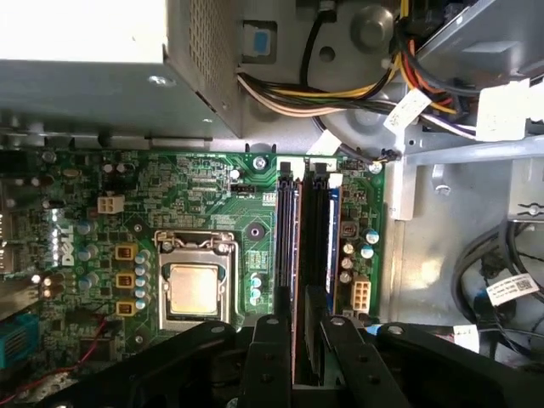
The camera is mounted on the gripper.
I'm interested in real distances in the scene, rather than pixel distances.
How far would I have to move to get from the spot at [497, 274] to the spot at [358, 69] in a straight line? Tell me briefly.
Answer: approx 15.8 cm
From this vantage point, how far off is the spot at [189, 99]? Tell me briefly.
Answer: Maybe 10.0 cm.
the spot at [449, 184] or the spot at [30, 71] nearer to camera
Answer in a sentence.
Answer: The spot at [30, 71] is closer.
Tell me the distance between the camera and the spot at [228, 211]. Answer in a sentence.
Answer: It's 21.2 cm away.
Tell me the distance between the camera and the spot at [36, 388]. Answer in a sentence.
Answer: The spot at [36, 388] sits about 22.4 cm away.
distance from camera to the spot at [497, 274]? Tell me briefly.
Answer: 21.2 cm, roughly.
